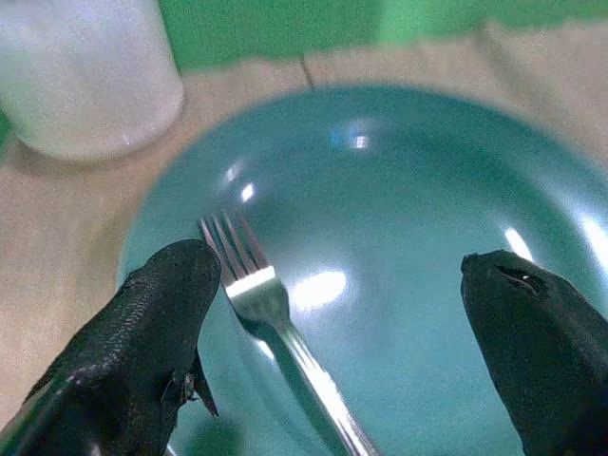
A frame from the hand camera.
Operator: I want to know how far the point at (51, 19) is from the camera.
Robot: approximately 189 millimetres
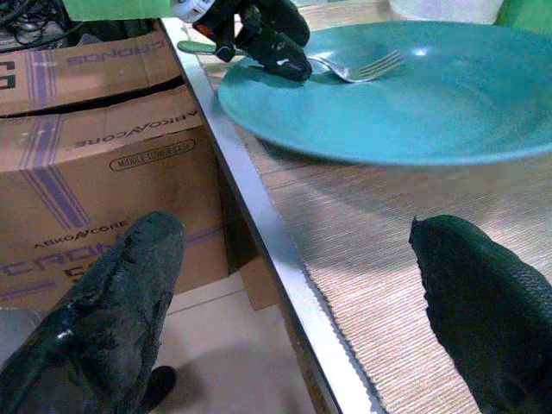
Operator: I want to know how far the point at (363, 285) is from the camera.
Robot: approximately 179 millimetres
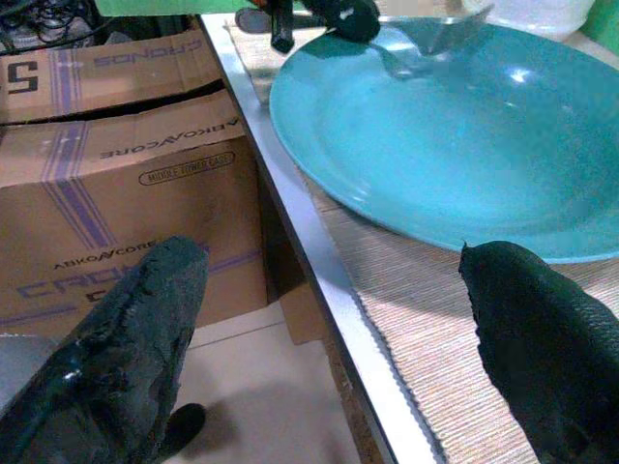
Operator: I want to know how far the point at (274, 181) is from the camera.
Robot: approximately 236 millimetres
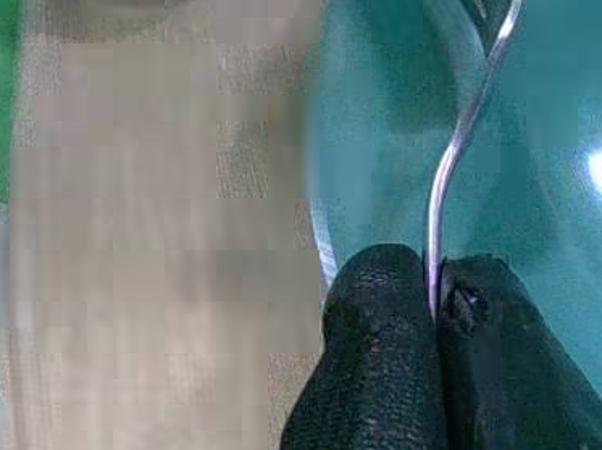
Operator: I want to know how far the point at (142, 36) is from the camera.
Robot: approximately 209 millimetres
